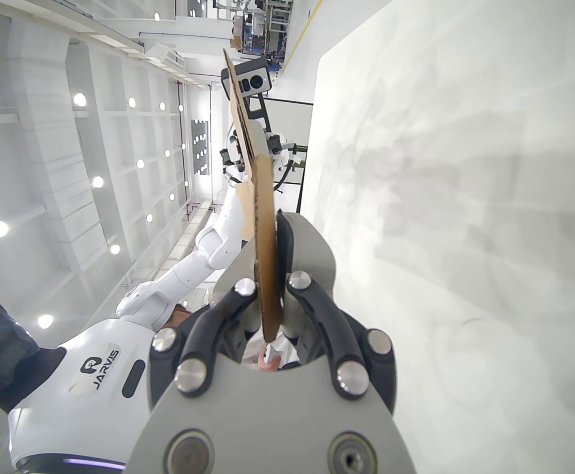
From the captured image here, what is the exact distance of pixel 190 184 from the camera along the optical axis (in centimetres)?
674.8

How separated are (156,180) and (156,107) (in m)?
1.793

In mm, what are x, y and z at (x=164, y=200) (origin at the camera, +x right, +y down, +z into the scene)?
(-3467, -642, 6137)

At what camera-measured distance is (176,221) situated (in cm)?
646.0

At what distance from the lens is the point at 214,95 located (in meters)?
5.646

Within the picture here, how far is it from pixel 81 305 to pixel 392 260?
5.595 m

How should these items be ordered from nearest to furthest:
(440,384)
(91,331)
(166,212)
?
(440,384) → (91,331) → (166,212)

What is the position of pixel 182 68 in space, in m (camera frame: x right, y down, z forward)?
(-2.445, -3.711, 4.982)

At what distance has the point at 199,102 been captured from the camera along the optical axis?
5793 millimetres

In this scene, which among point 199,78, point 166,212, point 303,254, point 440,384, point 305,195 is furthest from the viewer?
point 166,212

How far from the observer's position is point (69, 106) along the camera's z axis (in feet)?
10.319

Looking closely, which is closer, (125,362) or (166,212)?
(125,362)

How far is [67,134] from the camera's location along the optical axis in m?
3.239

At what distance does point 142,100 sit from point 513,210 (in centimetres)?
621.8

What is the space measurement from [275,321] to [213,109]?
6.793 m

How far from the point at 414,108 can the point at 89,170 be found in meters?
5.580

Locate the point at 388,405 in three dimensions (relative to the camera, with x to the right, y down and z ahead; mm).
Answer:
(29, 51, 55)

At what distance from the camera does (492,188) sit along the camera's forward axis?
15.1cm

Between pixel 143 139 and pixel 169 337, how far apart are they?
20.381ft

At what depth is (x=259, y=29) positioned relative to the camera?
360.3 cm

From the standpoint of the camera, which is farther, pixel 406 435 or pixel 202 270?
pixel 202 270

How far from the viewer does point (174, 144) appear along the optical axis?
240.28 inches

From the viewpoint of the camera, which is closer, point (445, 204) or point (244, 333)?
point (244, 333)
